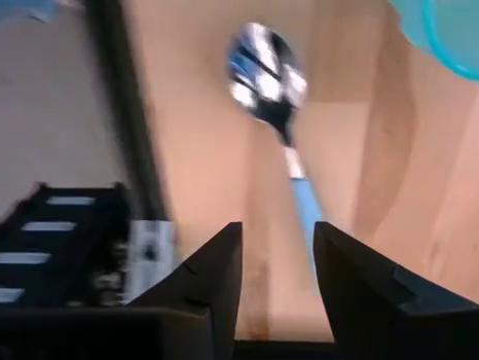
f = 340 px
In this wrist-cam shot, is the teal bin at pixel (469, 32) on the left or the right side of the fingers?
right
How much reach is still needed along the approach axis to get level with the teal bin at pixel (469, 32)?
4.1 centimetres
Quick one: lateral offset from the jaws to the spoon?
left: 0.5 centimetres
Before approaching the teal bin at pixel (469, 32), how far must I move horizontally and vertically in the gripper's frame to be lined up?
right: 7.0 centimetres, then up: 6.5 centimetres
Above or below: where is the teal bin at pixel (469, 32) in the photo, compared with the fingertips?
above
